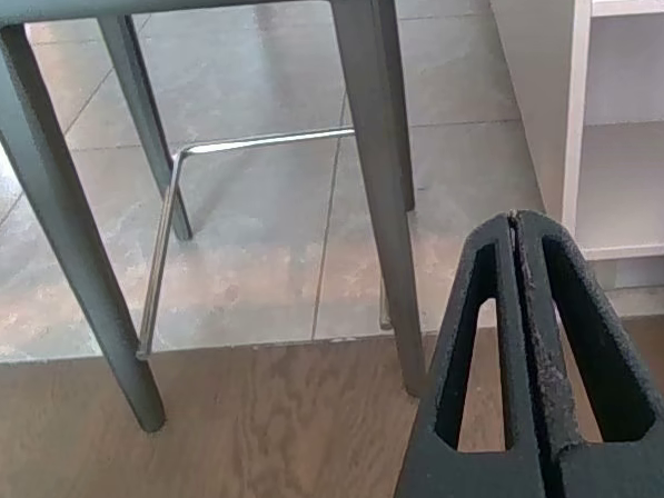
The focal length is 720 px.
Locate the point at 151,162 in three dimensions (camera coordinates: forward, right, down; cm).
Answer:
(121.5, -27.8, -13.7)

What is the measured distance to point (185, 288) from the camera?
1.212m

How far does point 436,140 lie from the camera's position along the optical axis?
56.89 inches

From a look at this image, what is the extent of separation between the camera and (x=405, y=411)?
3.085 ft

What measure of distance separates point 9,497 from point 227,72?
116.2 centimetres

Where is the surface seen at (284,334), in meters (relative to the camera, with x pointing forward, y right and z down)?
(1.089, -0.063, 0.128)

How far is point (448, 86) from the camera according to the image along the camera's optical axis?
1616mm

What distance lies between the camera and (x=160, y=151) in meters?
1.203

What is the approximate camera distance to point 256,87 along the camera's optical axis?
68.98 inches

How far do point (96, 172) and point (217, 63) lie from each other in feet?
1.629

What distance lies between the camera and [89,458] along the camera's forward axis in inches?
38.46

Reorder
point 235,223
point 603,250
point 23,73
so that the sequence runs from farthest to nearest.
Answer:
point 235,223, point 603,250, point 23,73

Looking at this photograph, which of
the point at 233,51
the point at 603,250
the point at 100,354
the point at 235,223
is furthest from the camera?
the point at 233,51

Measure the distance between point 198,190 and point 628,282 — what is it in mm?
824

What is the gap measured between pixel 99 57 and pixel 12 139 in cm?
135.7

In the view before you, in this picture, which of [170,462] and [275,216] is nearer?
[170,462]

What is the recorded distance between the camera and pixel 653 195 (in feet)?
3.266

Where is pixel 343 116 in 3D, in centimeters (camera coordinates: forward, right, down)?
(158.9, 3.4, -28.9)

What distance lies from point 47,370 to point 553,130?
2.627 feet

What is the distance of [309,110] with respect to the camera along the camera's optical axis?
162.8 centimetres

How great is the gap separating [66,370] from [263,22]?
1261mm

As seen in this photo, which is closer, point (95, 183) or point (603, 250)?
point (603, 250)

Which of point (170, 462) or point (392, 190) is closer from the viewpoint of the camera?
point (392, 190)
